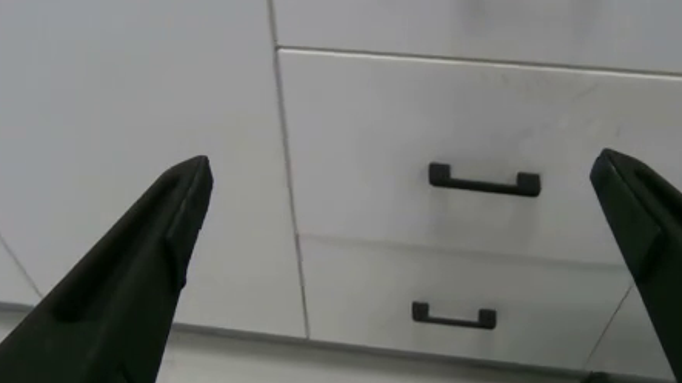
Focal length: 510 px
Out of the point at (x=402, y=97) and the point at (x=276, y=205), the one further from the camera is the point at (x=276, y=205).
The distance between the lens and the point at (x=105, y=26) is 17.0 inches.
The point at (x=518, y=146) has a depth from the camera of 16.9 inches.
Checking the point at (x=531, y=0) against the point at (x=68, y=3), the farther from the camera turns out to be the point at (x=68, y=3).
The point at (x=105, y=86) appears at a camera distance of 18.6 inches.
